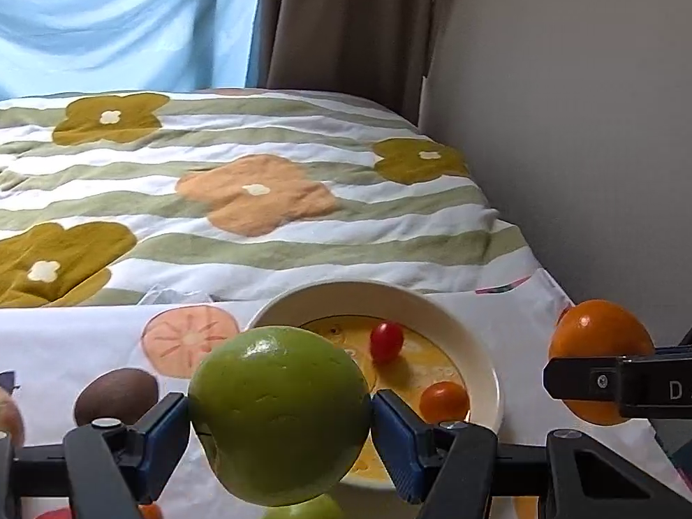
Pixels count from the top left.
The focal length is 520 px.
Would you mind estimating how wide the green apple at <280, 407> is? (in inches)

2

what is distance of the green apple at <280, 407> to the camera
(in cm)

13

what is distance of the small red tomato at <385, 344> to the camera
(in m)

0.41

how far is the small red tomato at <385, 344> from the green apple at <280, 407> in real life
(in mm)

291

